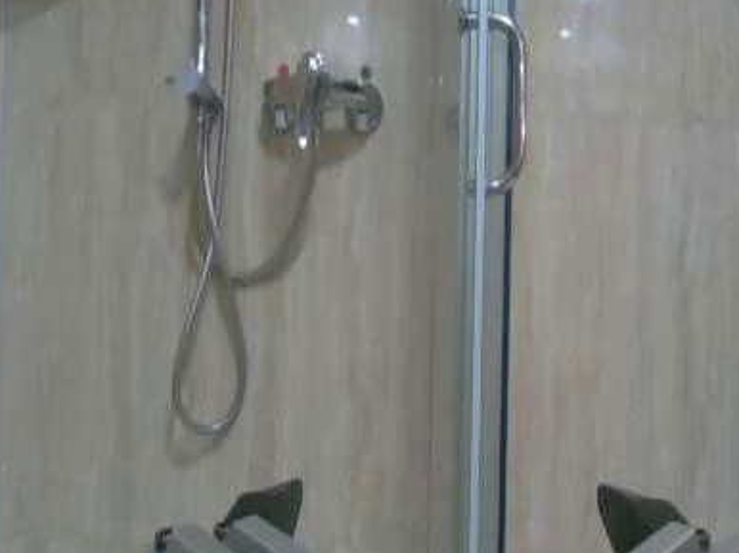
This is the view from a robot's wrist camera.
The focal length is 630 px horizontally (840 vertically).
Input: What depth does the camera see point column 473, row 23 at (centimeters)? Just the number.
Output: 69.1
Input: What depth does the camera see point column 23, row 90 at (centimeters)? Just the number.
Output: 110.1
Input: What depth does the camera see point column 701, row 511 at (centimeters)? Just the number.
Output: 100.8
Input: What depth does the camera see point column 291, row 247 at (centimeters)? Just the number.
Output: 106.8
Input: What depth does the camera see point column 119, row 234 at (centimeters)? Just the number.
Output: 107.9
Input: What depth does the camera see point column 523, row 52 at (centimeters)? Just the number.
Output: 69.2
